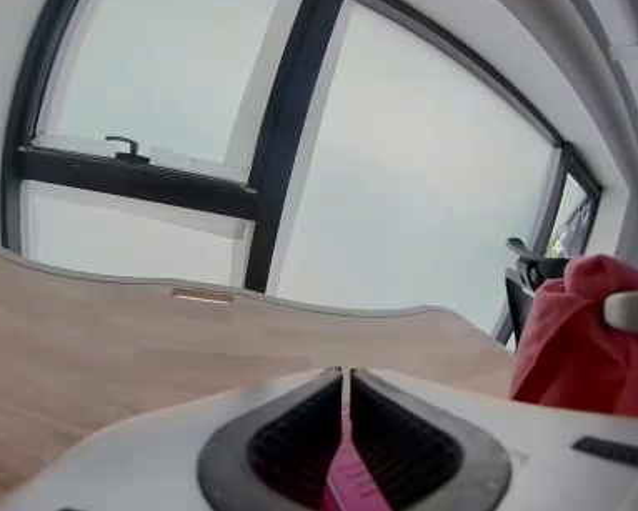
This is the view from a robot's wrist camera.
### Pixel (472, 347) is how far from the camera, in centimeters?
around 50.3 centimeters

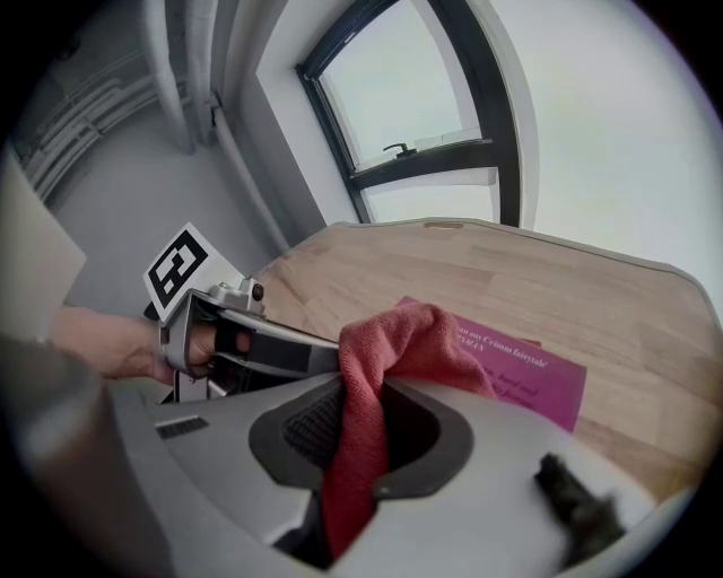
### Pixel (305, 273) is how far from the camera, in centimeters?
around 51.3 centimeters

